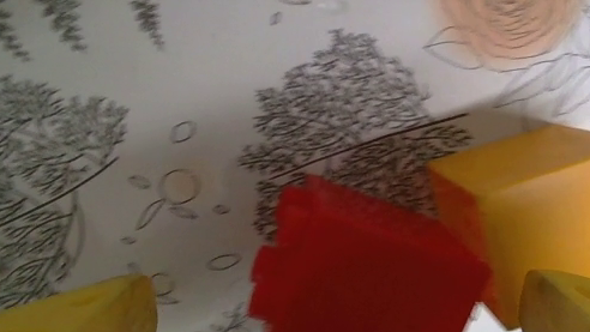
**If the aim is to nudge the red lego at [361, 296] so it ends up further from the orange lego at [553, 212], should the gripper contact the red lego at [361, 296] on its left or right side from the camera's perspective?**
right

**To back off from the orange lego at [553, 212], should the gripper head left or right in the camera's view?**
left

